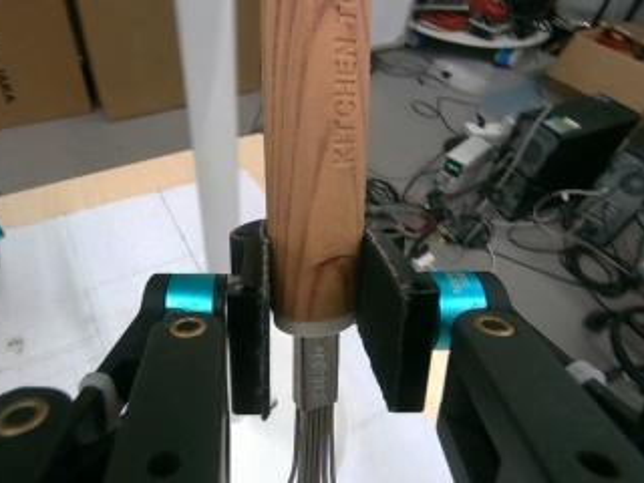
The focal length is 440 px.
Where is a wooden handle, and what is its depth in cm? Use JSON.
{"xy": [316, 55], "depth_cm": 8.4}
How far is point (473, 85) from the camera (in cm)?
218.5
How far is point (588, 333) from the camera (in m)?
1.223
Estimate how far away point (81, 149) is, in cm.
168.5
